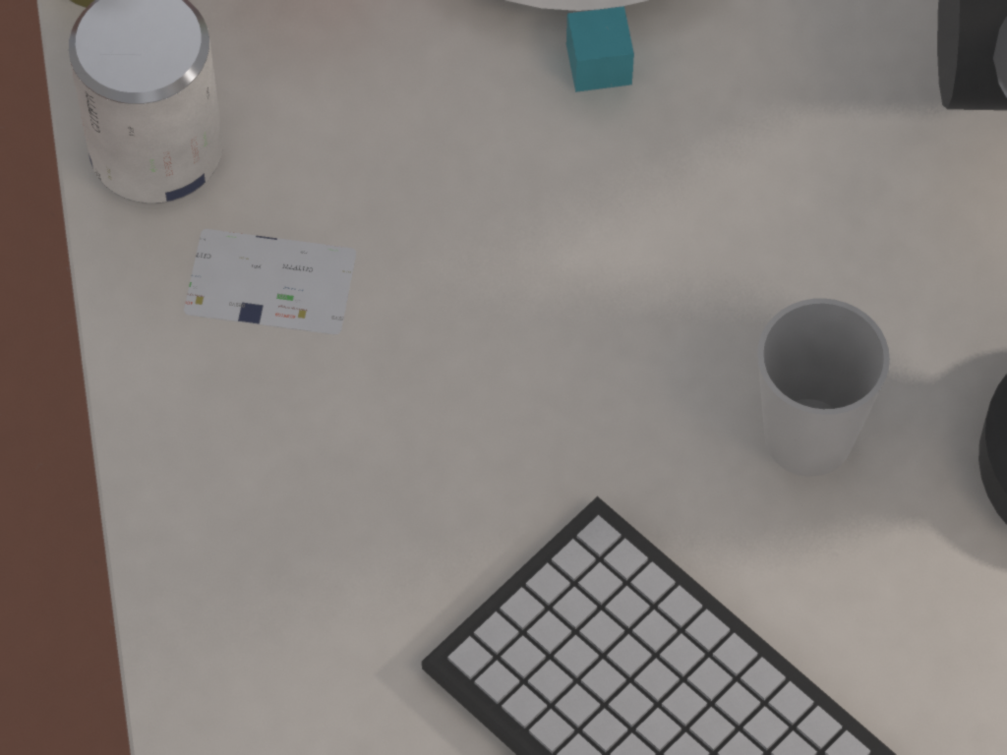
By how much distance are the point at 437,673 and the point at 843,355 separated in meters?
0.268

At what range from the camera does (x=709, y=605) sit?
1.727 m

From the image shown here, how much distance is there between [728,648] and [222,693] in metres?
0.258

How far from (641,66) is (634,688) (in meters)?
0.384

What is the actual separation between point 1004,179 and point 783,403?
0.245 m

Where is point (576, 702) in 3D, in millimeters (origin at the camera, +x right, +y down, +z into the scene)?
(37, 163, 1699)

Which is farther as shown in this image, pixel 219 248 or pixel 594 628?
pixel 219 248

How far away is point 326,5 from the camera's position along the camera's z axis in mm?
1915

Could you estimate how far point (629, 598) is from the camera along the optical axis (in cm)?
172.5

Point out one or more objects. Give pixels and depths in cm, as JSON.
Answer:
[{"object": "can", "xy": [147, 96], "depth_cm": 175.8}]

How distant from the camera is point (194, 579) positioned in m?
1.748

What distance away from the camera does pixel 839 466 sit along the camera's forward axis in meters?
1.780

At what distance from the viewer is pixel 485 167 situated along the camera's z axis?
1.865 metres

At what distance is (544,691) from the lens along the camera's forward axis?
170.1 cm

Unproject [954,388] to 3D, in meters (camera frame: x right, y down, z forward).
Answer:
(0.240, 0.006, 1.802)

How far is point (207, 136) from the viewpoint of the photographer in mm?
1823

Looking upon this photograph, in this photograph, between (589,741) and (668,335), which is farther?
(668,335)
